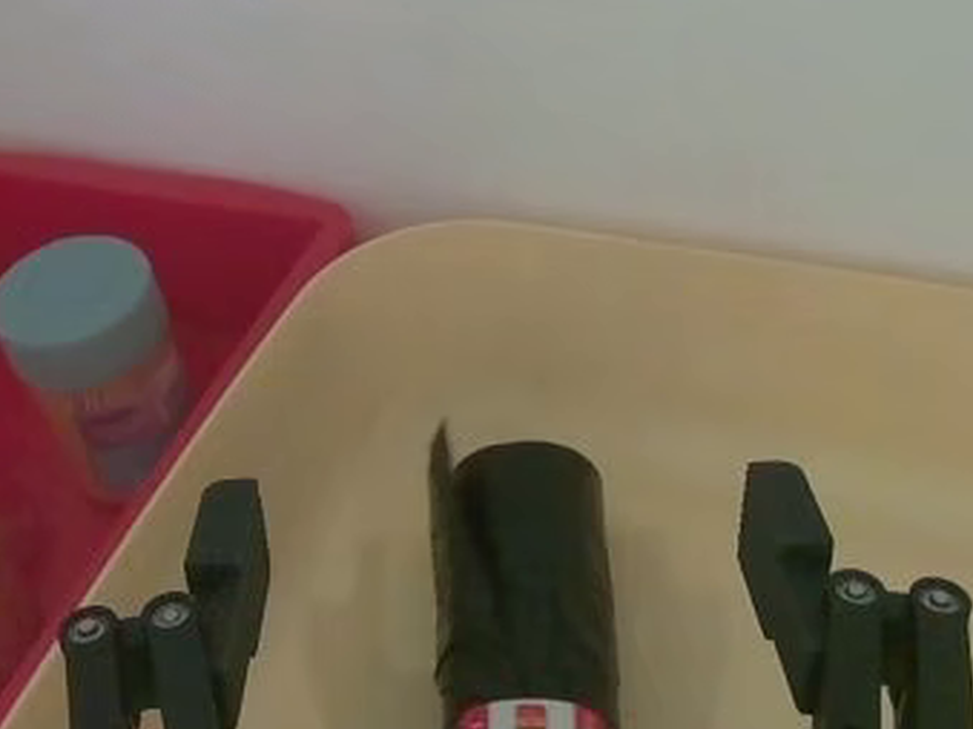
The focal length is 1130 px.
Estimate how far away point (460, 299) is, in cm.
36.7
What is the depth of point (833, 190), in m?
0.327
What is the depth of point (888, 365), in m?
0.336
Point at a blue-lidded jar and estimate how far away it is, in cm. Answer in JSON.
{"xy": [81, 308], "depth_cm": 33.4}
